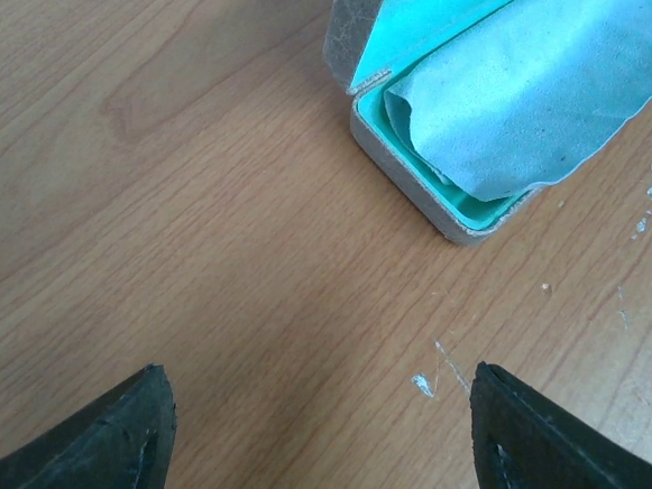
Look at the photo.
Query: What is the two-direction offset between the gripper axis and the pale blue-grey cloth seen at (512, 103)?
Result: right: 0.07 meters, up: 0.05 meters
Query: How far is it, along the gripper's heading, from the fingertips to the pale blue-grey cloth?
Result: 0.10 meters
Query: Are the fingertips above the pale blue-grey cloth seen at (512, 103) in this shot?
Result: no
